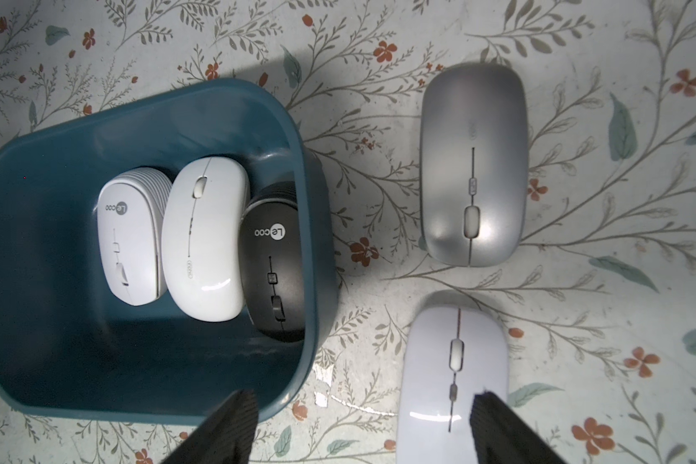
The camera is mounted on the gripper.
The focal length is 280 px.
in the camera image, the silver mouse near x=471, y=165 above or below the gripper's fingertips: Above
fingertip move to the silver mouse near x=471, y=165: Right by 5.5 cm; up by 5.6 cm; forward by 9.1 cm
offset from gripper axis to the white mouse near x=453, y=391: Right by 4.6 cm; down by 4.6 cm
